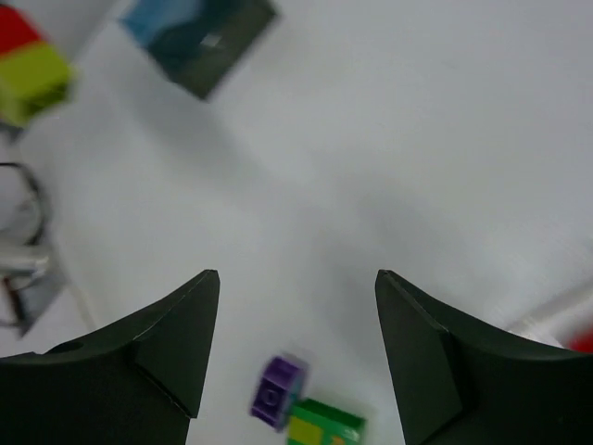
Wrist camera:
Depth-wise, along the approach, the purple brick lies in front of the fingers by 3.3 cm.
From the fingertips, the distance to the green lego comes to 23.2 cm.
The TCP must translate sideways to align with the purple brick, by 1.6 cm left.
